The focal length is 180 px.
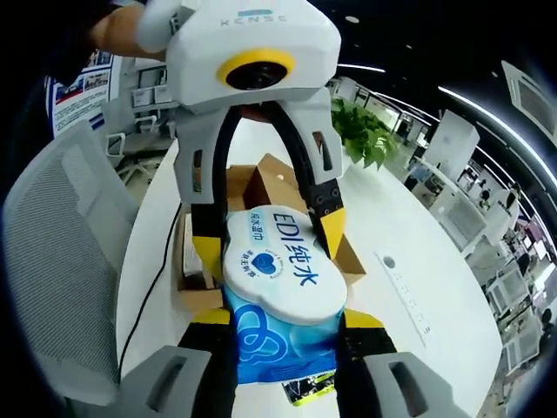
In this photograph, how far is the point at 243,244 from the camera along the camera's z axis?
4.34 inches

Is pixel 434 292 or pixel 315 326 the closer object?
pixel 315 326

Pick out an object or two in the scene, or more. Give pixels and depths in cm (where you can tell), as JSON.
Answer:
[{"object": "grey mesh chair", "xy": [61, 261]}, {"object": "brown shoe box", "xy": [261, 187], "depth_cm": 36.7}, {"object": "potted plant", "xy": [365, 139], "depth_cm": 54.9}, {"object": "white table", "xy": [400, 235], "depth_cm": 52.3}, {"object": "black cable", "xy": [150, 288]}]

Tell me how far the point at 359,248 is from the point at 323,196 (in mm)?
357

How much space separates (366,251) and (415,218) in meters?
0.43

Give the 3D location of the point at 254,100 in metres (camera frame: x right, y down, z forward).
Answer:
(-0.017, -0.065, 0.080)

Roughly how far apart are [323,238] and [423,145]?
600.8 cm

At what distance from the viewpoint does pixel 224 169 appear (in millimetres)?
112

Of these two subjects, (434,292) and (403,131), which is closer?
(434,292)

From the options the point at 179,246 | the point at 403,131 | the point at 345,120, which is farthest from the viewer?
the point at 403,131

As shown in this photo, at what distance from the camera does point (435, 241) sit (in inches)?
22.70

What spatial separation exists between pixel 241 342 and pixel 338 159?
12.2 centimetres

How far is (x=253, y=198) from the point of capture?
0.41 meters

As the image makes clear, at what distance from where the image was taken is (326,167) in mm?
114

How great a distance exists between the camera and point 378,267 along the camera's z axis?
0.40m

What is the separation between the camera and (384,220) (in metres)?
0.56

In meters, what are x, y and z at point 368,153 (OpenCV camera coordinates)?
(0.295, -0.258, 0.588)

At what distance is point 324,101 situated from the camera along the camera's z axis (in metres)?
0.09
